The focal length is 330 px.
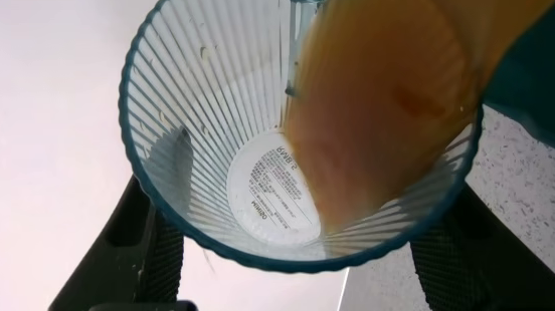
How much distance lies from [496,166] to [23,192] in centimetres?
42.4

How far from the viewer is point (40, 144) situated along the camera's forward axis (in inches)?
11.89

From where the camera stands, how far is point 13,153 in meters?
0.296

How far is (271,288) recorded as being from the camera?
583 millimetres

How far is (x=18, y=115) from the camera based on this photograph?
11.19 inches

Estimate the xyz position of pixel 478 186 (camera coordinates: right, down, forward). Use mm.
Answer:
(160, 25, 266)

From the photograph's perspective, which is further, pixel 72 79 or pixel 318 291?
pixel 318 291

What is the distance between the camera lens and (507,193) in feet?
0.803

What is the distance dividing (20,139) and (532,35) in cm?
38.7

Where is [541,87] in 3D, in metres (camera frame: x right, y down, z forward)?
(0.107, -0.027, 0.135)

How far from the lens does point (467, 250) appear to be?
0.076 m

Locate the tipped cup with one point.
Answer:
(238, 124)

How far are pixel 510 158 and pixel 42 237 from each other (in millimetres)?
445

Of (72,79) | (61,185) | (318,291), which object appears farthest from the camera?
(318,291)

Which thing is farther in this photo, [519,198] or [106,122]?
[106,122]

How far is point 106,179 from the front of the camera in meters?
0.347

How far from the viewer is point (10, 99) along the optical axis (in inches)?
10.91

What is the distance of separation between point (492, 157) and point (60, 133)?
374mm
